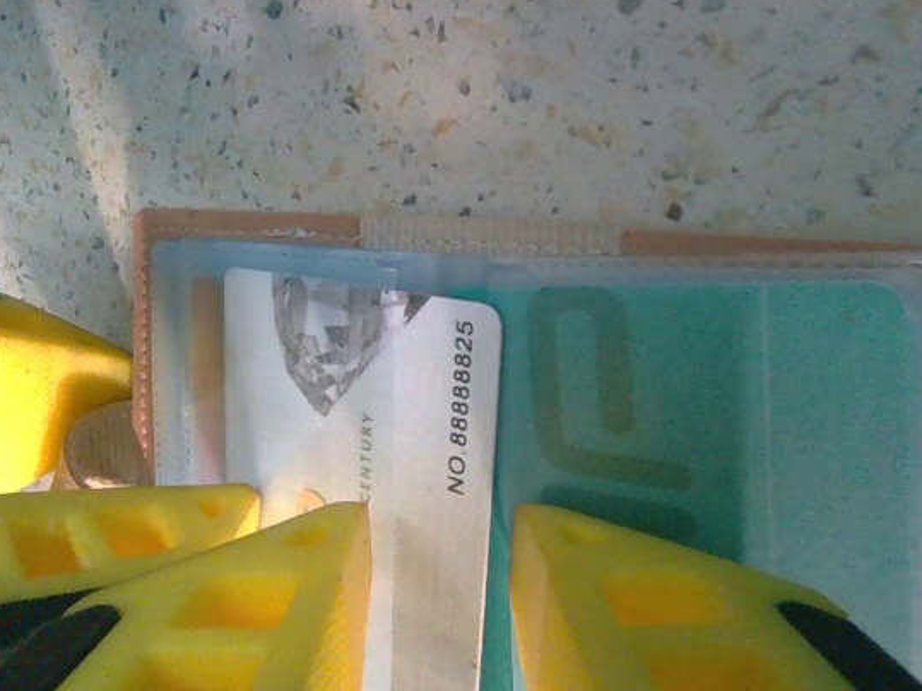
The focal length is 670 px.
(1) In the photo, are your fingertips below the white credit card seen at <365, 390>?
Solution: yes
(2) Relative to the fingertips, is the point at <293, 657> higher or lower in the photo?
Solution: lower
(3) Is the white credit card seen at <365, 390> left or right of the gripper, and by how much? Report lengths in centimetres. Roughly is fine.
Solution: left 1
